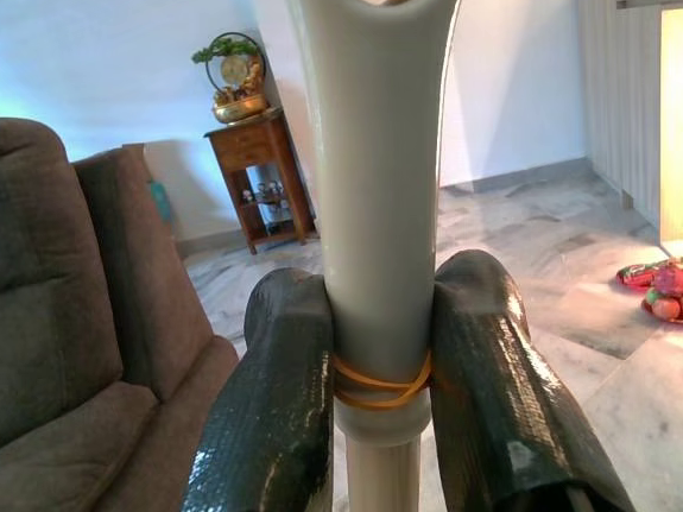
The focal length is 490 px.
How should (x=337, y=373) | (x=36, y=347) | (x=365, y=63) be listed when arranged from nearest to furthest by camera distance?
1. (x=365, y=63)
2. (x=337, y=373)
3. (x=36, y=347)

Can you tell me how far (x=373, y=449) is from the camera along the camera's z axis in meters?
0.101

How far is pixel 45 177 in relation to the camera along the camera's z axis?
0.757m

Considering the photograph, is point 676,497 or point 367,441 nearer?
point 367,441

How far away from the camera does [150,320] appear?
820 millimetres

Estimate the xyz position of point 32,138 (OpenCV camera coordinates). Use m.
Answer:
(-0.484, -0.184, 0.762)

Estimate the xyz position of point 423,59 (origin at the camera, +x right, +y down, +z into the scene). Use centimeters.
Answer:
(1.2, -2.8, 7.0)

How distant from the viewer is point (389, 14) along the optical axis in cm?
6.1

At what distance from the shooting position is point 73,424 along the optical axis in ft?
2.433

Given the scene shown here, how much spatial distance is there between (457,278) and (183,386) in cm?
82.7

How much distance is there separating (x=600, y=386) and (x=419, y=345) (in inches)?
51.19

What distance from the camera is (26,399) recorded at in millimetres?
753

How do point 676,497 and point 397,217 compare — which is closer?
point 397,217

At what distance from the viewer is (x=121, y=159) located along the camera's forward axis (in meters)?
0.848

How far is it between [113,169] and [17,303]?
0.864ft

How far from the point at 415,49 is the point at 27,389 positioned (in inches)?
34.75

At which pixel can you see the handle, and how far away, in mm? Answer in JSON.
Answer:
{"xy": [378, 228], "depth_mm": 78}

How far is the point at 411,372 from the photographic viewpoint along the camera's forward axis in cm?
8.7
